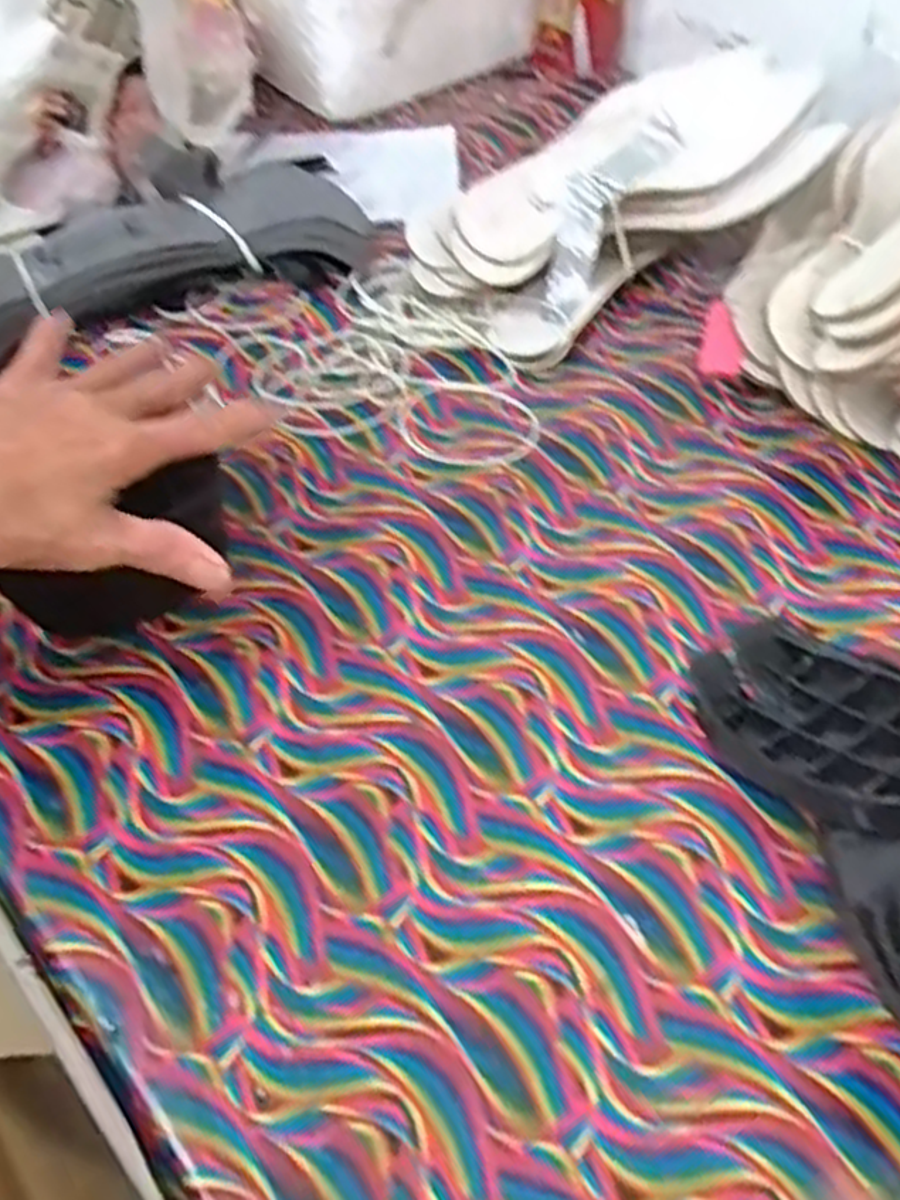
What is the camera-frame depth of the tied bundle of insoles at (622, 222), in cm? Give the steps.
Opposite edges: (458, 309), (817, 72)
Real size across the line of sight ≈ 28.8 cm
Size in the image = √((817 − 458)² + (309 − 72)²) = 430 px
Focal length ≈ 1020 px
Distance from the camera = focal length × real size ÷ size in the image = 1020 × 28.8 ÷ 430 = 68.3 cm
